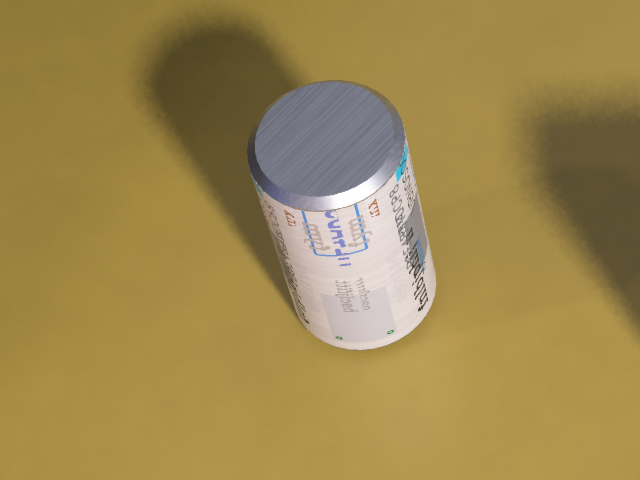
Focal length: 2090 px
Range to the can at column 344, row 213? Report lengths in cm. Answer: 84.6
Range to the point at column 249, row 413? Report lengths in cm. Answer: 93.4
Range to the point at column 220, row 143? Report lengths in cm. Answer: 101.8
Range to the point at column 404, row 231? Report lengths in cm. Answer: 88.1
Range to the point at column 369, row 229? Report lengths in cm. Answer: 86.1
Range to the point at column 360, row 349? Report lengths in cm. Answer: 93.6
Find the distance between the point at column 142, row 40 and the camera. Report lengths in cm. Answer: 106.2
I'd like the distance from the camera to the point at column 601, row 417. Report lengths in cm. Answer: 90.5
